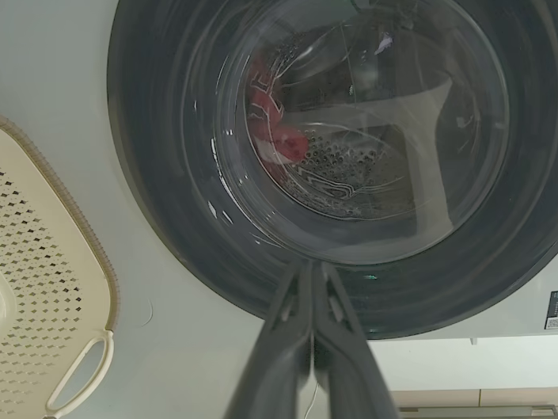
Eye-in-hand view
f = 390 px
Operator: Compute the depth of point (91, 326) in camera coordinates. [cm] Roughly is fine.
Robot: 42 cm
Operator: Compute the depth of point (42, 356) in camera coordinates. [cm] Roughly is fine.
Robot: 41 cm
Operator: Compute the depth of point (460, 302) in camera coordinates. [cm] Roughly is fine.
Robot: 36 cm
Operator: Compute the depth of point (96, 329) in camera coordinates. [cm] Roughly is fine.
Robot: 42 cm
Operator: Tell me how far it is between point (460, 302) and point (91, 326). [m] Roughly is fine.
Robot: 0.37 m
